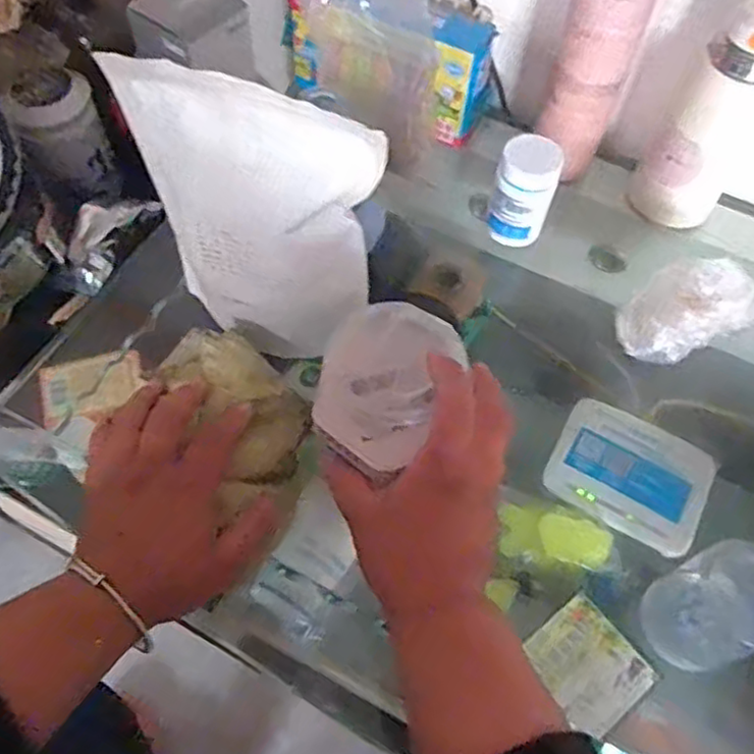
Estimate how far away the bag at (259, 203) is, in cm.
47.0
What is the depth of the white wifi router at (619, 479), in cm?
68.7
